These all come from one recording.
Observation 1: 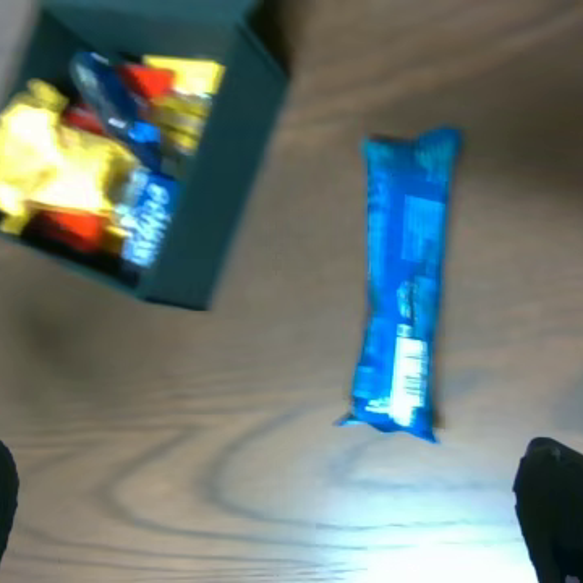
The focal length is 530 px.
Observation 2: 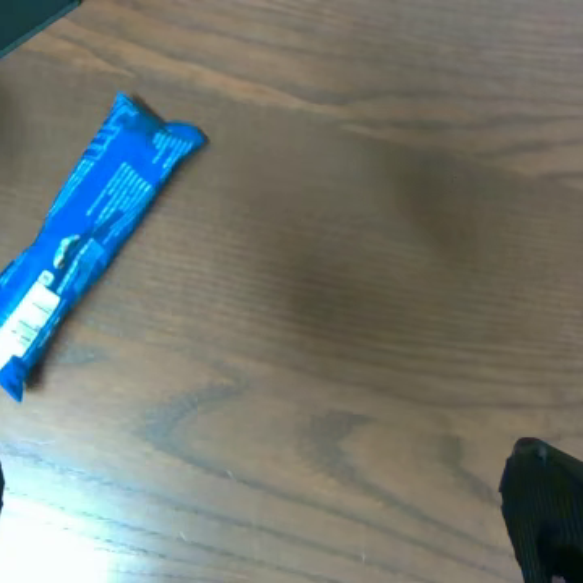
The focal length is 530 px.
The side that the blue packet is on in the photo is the left.
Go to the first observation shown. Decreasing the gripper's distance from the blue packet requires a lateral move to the right.
